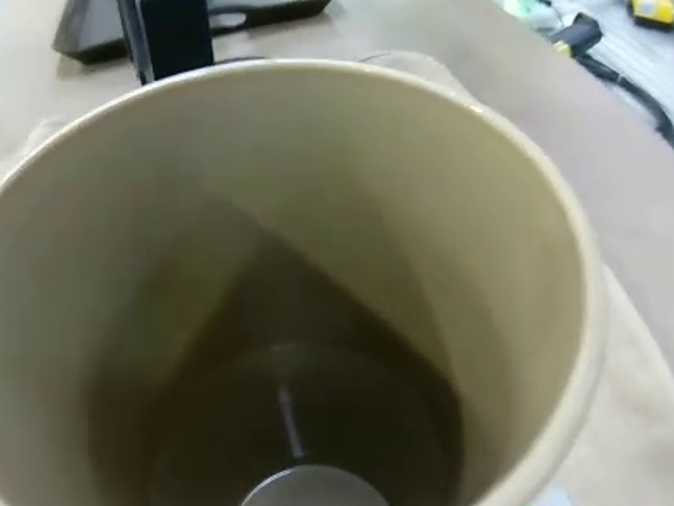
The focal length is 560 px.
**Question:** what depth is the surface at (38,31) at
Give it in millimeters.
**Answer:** Approx. 565 mm

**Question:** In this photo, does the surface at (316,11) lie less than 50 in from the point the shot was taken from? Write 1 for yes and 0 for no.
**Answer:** 1

